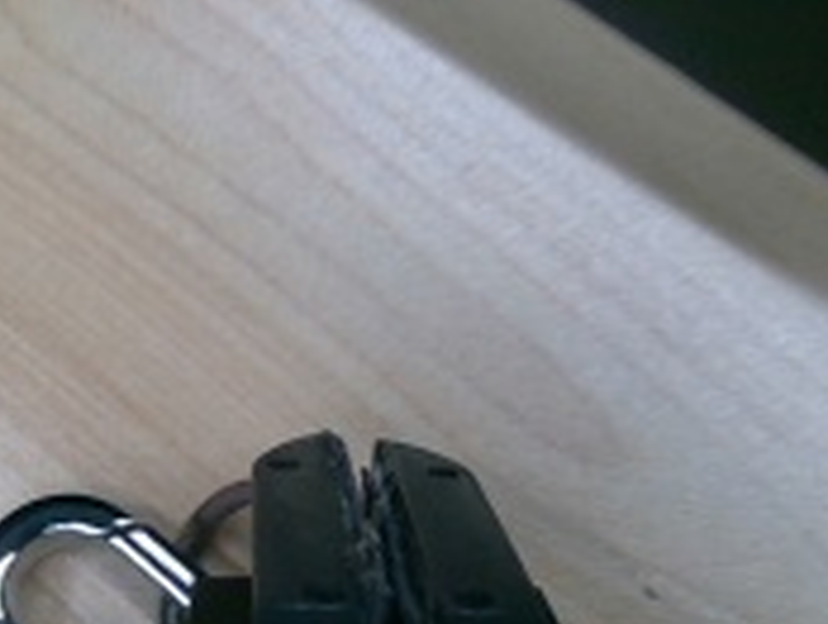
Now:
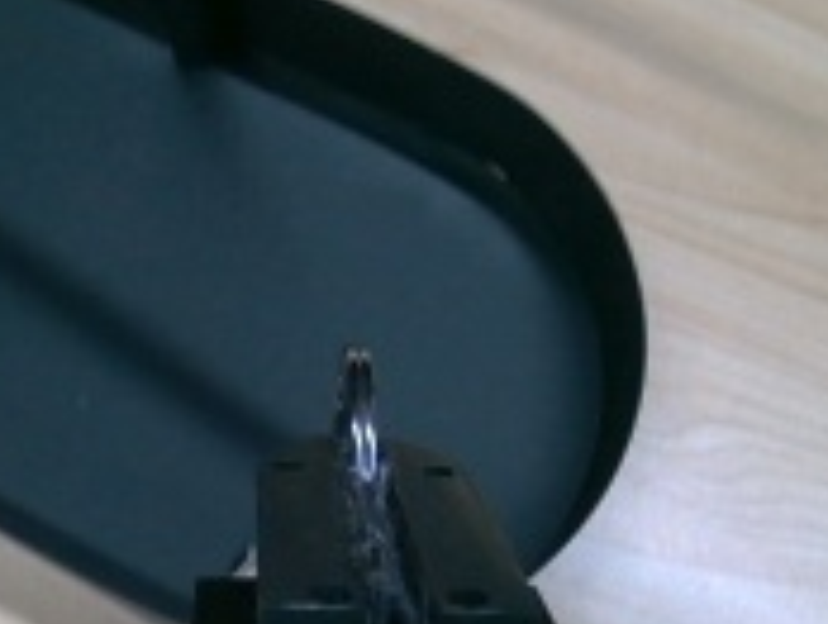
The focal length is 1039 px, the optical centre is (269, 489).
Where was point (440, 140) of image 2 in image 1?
out of view
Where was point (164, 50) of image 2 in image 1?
out of view
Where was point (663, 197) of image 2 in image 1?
out of view
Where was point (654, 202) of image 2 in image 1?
out of view
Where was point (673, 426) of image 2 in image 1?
out of view
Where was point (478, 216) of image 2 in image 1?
out of view
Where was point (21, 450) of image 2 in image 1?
out of view
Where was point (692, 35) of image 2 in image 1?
out of view
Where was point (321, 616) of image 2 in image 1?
on the gripper
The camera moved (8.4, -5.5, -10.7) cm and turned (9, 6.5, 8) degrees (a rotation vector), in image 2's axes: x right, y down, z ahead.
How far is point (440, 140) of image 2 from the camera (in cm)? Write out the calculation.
Match in image 1: out of view, so can't triangulate
Estimated depth ≈ 27.6 cm
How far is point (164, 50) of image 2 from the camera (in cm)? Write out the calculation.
Match in image 1: out of view, so can't triangulate
Estimated depth ≈ 28.8 cm
